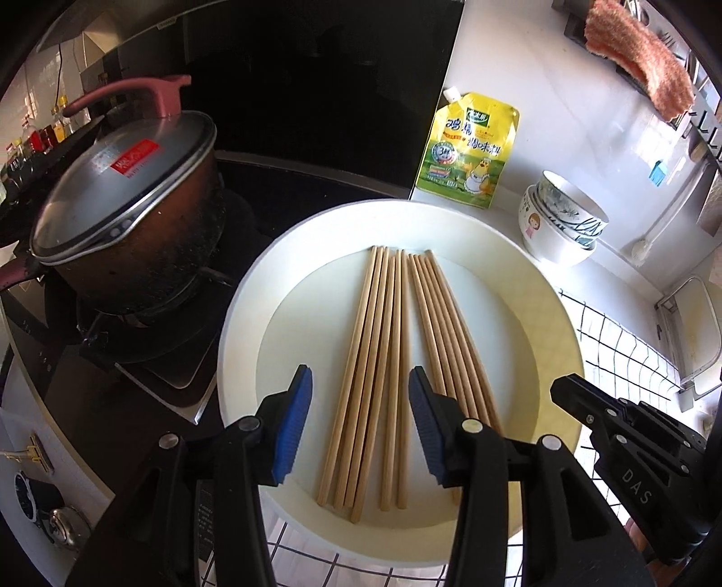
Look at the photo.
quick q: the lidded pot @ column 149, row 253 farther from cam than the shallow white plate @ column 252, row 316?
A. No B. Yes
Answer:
A. No
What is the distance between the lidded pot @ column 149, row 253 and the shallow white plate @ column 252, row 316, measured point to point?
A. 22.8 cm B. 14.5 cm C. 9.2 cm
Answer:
C. 9.2 cm
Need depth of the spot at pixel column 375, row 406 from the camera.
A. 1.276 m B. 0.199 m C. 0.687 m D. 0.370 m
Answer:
B. 0.199 m
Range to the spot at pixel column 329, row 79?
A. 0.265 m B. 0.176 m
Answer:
A. 0.265 m
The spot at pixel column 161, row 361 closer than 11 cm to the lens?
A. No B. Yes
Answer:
A. No
